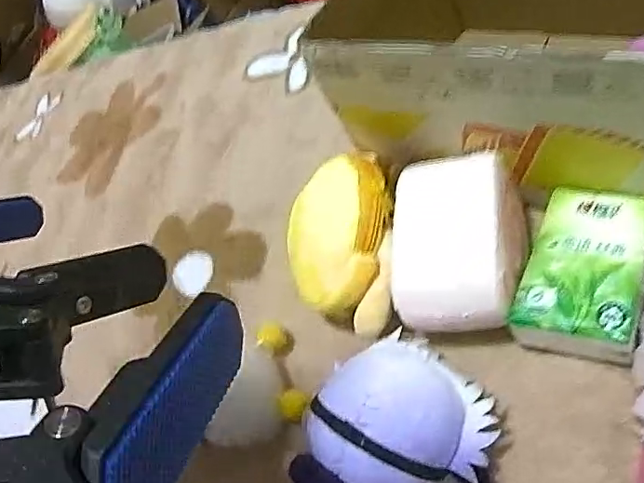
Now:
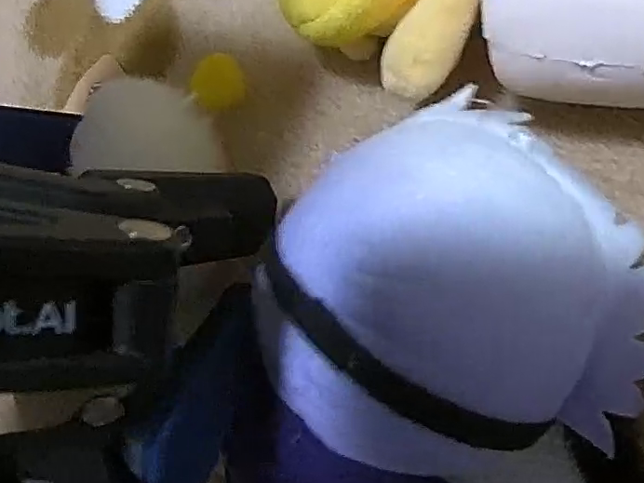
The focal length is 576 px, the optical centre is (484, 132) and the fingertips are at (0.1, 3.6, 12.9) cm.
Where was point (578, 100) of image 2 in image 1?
[443, 329]
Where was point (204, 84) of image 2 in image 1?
[265, 335]
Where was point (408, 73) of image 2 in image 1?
[367, 325]
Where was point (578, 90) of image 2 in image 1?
[440, 326]
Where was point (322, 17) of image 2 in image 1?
[323, 302]
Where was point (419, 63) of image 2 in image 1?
[371, 320]
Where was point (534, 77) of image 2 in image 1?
[419, 322]
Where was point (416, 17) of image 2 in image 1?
[367, 300]
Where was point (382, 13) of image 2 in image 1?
[351, 299]
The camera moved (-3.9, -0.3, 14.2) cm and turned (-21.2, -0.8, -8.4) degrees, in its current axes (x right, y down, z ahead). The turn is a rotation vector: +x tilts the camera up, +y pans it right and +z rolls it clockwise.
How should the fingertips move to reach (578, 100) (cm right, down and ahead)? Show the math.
Same point in image 1: (443, 329)
Lens distortion: small
Without the rotation = (443, 329) rotated by (21.2, 0.8, 8.4) degrees = (441, 102)
Parallax in x = 441 − 578 = -137 px
Pixels from centre = 441 − 484 = -43 px
Depth = (focal length × move right − pixels from centre × move ahead) / parallax = (576 × (-3.9) − (-43) × 14.2) / (-137) = (-2246.4 − (-610.6)) / (-137) = -1635.8 / (-137) = 11.9 cm
Right of the camera = (x − centre x) × depth / focal length = (578 − 484) × 11.9 / 576 = 1.9 cm
Down from the camera = (y − centre y) × depth / focal length = (100 − 132) × 11.9 / 576 = -0.7 cm
From the fingertips = (right, down, depth) − fingertips = (1.9, -0.7, 11.9) − (0.1, 3.6, 12.9) = (1.8, -4.3, -1.0) cm
Between the fingers? no
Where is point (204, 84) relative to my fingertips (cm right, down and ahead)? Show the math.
Same point in image 1: (265, 335)
Lens distortion: too large to triangulate
Estimated depth ≈ 14.4 cm
Right of the camera ≈ -7.7 cm
Down from the camera ≈ -1.3 cm
From the fingertips = (right, down, depth) − fingertips = (-7.7, -1.3, 14.4) − (0.1, 3.6, 12.9) = (-7.8, -4.9, 1.5) cm
Between the fingers? no
